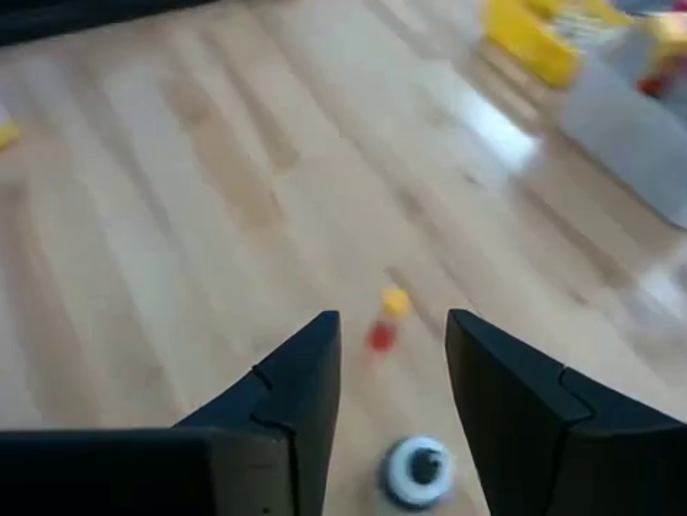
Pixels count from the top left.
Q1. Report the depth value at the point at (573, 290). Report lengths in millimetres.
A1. Estimated at 383 mm.

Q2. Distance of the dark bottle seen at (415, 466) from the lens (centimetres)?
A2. Depth: 25.5 cm.

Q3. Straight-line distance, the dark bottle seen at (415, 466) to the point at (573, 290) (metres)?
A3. I get 0.217 m.

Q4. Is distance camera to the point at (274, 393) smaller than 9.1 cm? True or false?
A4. True

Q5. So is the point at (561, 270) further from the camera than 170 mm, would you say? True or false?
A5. True

